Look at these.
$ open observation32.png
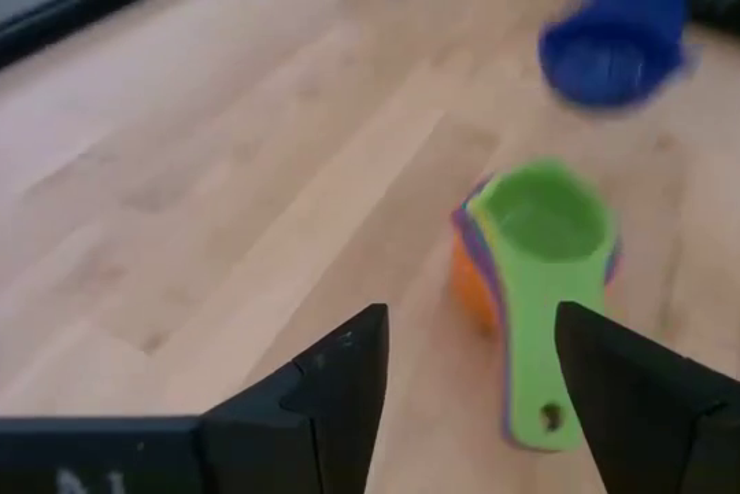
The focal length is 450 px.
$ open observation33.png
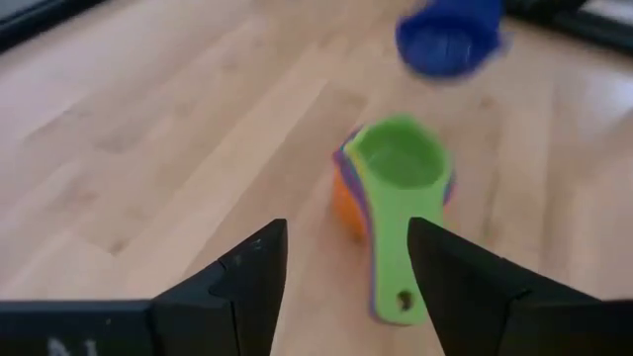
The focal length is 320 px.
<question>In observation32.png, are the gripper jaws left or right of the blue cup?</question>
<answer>left</answer>
